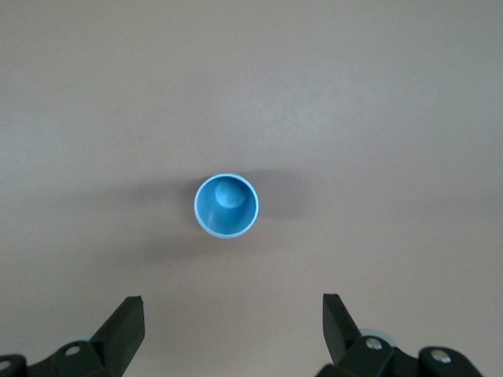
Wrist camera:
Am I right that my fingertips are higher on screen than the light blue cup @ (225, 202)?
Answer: no
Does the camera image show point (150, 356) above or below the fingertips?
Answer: below
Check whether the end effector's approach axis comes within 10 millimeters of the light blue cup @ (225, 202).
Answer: no
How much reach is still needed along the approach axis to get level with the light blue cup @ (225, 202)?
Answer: 297 millimeters
